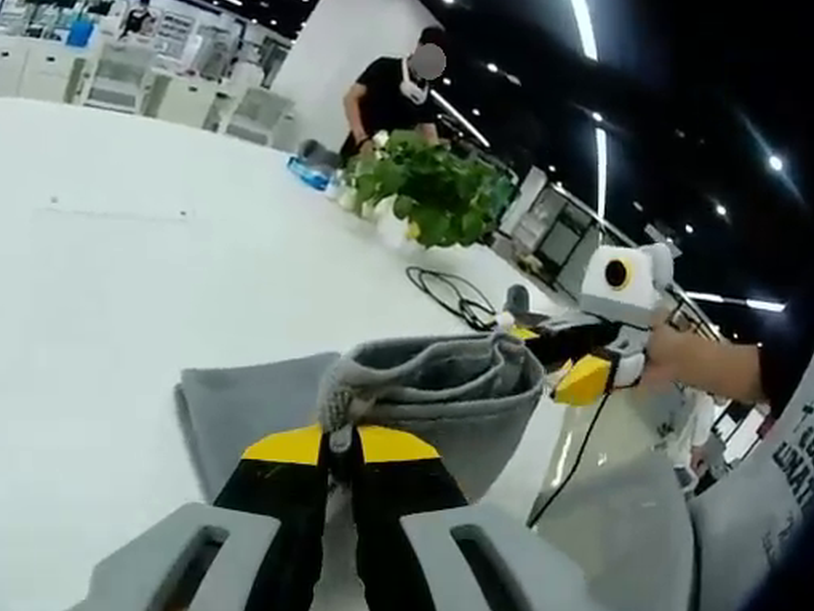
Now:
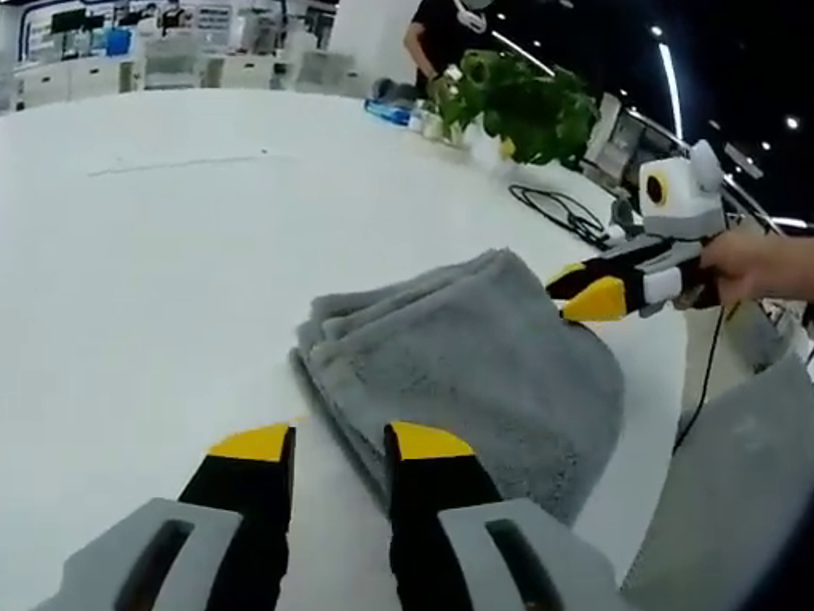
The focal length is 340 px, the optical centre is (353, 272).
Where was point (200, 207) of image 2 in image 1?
[123, 271]
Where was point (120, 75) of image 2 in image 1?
[72, 70]
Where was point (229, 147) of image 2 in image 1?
[154, 203]
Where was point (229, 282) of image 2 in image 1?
[144, 355]
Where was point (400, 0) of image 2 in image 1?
[353, 52]
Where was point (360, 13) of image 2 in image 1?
[312, 60]
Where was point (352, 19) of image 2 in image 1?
[304, 64]
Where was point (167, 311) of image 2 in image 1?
[94, 376]
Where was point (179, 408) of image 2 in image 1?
[108, 462]
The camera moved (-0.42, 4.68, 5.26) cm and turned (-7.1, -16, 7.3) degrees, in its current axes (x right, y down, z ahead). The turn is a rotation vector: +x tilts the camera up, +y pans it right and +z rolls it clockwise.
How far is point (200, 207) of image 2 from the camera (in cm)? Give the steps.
In image 1: (123, 271)
Lens distortion: too large to triangulate
Depth by eye ≈ 29.9 cm
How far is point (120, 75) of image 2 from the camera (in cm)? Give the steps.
In image 1: (72, 70)
Lens distortion: too large to triangulate
Depth by eye ≈ 168.7 cm
